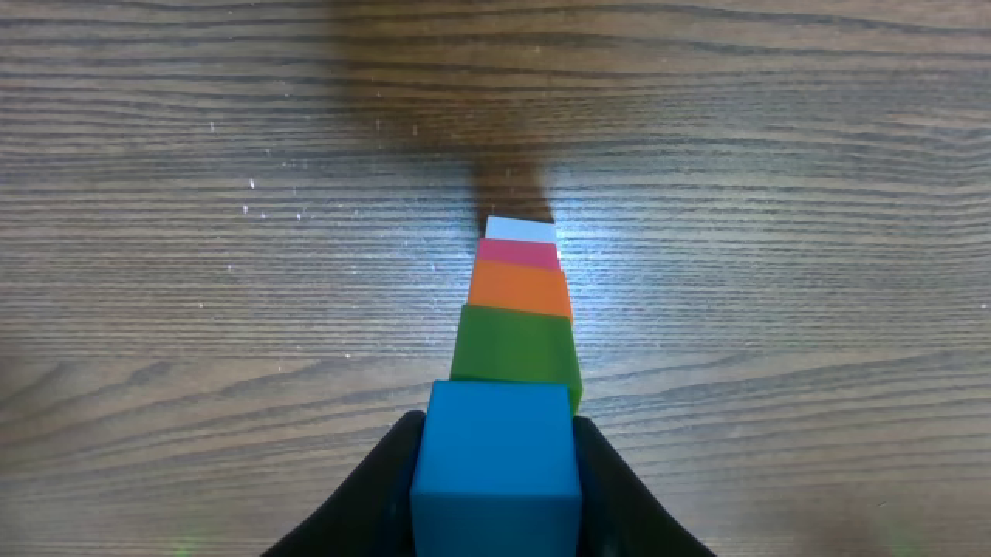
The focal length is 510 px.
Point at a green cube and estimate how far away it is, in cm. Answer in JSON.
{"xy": [516, 344], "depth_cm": 10.6}
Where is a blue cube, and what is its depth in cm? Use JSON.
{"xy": [496, 463], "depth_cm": 7.8}
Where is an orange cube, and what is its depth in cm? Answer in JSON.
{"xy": [519, 287], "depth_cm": 12.8}
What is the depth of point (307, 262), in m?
0.201
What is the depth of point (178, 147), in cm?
18.2
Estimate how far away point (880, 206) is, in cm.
18.3
